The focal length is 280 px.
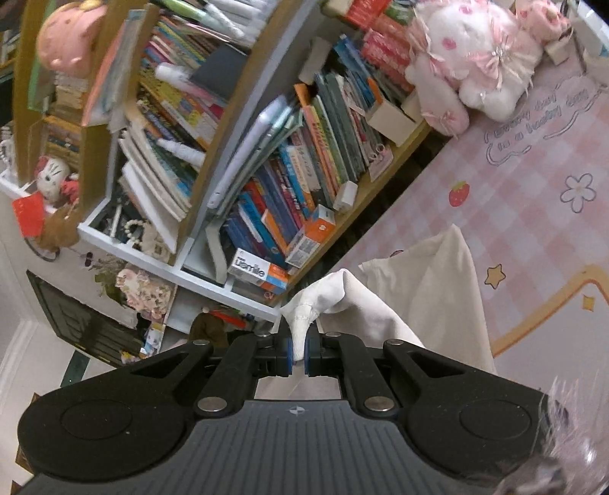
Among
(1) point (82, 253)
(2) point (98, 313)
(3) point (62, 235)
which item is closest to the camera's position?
(3) point (62, 235)

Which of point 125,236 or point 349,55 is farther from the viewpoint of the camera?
point 125,236

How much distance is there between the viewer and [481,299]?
0.242m

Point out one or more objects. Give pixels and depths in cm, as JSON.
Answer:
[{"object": "bookshelf", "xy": [244, 160], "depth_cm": 45.4}, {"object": "mat", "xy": [533, 213], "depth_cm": 21.0}, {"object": "strawberry", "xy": [459, 193], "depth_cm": 32.9}]

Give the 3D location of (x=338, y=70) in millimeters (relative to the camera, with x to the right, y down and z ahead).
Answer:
(78, -334, 436)

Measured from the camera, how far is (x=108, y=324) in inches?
63.18

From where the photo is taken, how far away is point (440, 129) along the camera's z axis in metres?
0.371

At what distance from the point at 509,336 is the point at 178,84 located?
584 millimetres

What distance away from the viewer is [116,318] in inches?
60.75

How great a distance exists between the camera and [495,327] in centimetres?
21.3

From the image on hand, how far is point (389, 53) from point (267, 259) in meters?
0.548

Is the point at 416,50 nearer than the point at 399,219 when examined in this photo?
Yes

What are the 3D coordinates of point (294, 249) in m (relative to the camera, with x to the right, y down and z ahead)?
(-0.004, -0.009, 0.629)

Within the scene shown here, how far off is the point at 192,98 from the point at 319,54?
0.836 ft

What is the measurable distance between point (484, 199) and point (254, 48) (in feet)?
1.227

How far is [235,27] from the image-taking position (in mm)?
307

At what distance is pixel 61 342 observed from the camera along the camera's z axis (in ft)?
6.150

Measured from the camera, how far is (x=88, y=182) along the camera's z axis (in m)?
0.549
